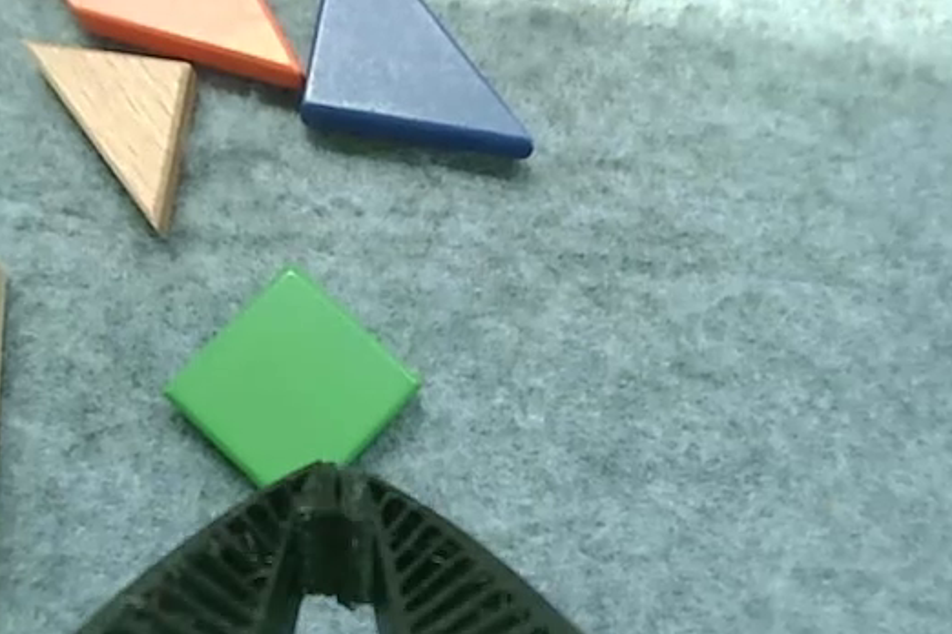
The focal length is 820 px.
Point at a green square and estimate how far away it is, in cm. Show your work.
Position in the image: (292, 376)
Endpoints: (225, 456), (358, 323)
Span in pixels = √((358 - 225)² + (456 - 323)²) = 188 px
True span ≈ 3.5 cm
Depth = focal length × true span / span in pixels = 820 × 3.5 / 188 = 15.3 cm
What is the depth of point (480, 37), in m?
0.181
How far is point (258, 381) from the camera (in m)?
0.156
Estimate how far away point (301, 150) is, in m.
0.174
